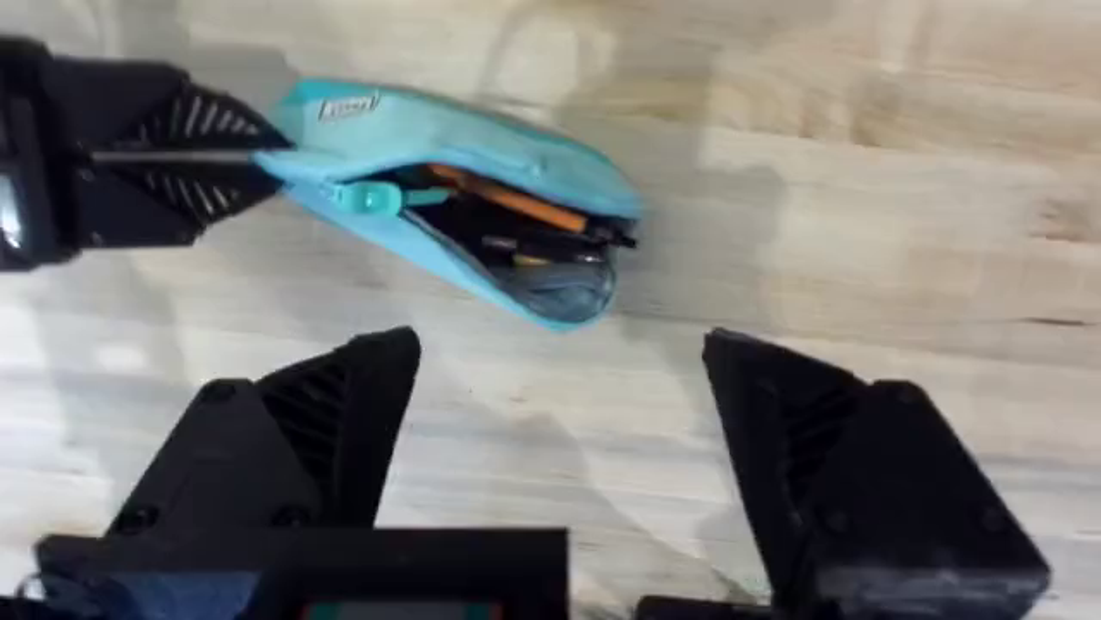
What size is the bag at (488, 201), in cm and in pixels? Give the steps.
Physical size ~ 21.6 cm
Edges: (279, 107), (613, 258)
Size in the image = sqrt((613 - 279)**2 + (258 - 107)**2) = 367 px
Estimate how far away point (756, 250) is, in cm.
42.9
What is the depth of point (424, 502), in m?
0.503
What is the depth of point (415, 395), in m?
0.470
